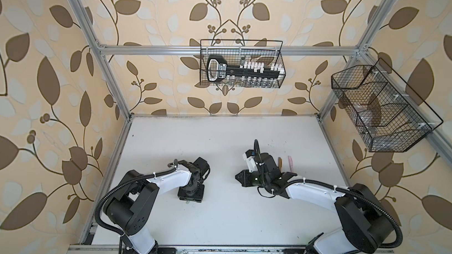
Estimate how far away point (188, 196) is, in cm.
80.6
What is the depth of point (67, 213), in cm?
76.6
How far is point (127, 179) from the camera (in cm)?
49.6
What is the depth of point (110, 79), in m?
1.045
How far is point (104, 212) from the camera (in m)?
0.484
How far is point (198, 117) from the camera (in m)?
1.219
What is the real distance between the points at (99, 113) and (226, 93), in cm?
65.7
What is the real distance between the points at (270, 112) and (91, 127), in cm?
95.9
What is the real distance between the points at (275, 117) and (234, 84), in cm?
44.7
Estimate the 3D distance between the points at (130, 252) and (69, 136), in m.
0.499
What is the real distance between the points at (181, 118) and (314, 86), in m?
0.763
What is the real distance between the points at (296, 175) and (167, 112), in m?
0.857
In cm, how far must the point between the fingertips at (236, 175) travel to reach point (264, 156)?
21.1
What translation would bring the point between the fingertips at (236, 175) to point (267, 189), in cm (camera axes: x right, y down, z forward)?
7.7, 0.7, -20.5
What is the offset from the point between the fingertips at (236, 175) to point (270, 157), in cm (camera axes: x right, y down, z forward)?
9.0, -10.0, -19.6
